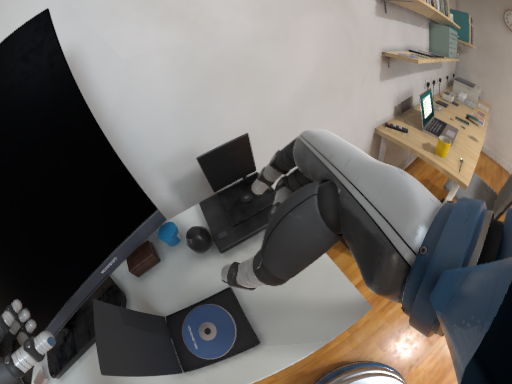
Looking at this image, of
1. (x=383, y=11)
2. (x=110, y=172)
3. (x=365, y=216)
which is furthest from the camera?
(x=383, y=11)

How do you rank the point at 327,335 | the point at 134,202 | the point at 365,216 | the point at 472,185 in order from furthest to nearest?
the point at 472,185 → the point at 134,202 → the point at 327,335 → the point at 365,216

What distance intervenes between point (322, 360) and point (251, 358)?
3.229 feet

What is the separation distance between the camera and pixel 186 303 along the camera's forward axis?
1.193ft

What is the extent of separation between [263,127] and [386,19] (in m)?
0.952

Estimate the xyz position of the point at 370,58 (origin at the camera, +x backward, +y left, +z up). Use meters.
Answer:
(-0.695, -0.567, 0.661)

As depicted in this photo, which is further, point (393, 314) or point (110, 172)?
point (393, 314)

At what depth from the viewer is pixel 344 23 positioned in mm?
538

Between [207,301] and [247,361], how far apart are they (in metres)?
0.150

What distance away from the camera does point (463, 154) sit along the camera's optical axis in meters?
0.672

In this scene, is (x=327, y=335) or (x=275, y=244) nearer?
(x=275, y=244)

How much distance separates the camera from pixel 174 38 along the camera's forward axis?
38.4 centimetres

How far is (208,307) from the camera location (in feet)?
1.132

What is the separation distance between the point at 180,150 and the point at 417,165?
2296 mm

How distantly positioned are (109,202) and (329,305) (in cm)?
50.6

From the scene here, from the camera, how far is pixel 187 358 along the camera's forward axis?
0.885 feet

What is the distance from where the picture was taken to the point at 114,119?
0.431 metres

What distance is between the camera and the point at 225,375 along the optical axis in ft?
0.795

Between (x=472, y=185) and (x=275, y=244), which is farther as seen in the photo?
(x=472, y=185)

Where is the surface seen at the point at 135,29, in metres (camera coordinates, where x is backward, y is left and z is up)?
(-0.317, 0.315, 0.425)

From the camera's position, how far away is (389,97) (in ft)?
3.022

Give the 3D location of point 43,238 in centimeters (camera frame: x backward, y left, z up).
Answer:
(-23.8, 46.8, -10.2)

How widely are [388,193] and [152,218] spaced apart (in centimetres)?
51.1
